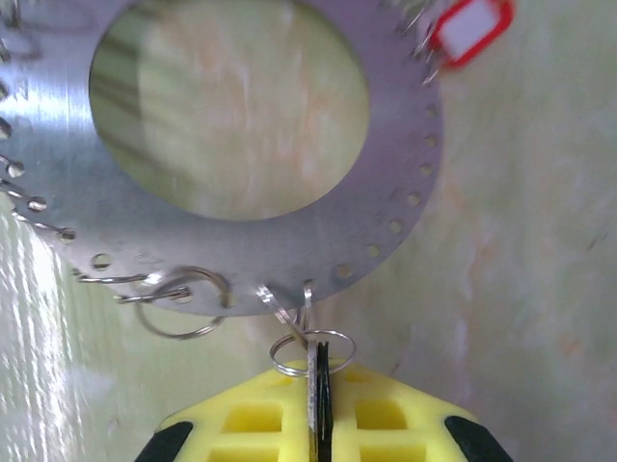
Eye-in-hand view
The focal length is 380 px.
In this wrist-cam shot, is the red tag at <469, 26> on the left or the right side of the fingers?
Right
What side-to-side motion aligns the claw with the perforated plate at <331, 243>?
Right 0.006 metres
camera to the red tag at <469, 26> distance pls
0.153 metres
What depth would a depth sensor at the camera report for the perforated plate at <331, 243>?
0.141 metres
To aim at the red tag at <469, 26>, must I shift up or down in what my camera sees?
Up
